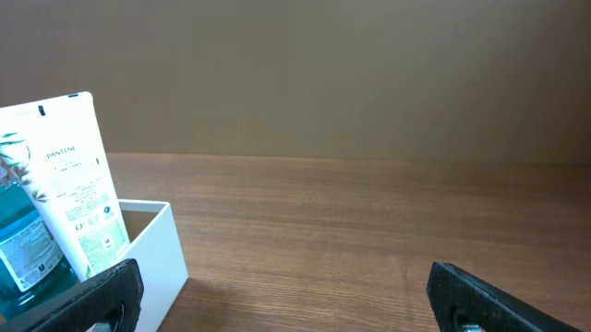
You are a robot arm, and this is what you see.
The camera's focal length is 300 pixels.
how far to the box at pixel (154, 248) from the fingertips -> 8.7 inches in a straight line.
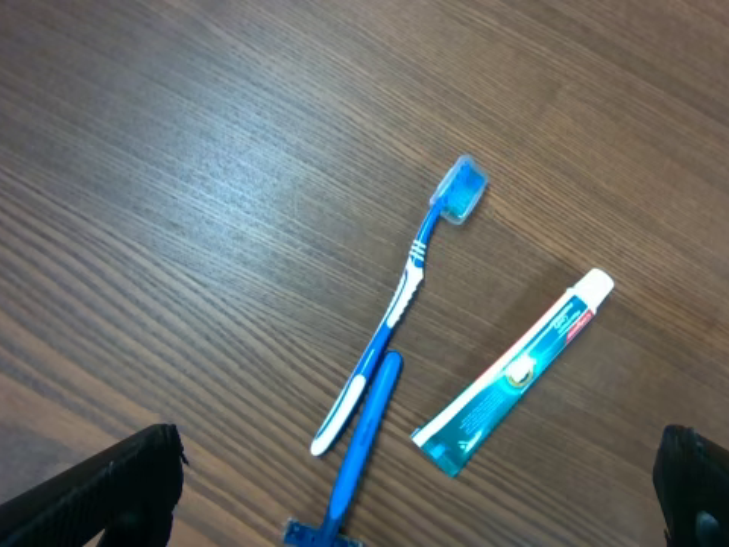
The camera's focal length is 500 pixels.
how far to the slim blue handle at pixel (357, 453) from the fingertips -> 7.0 inches in a straight line.
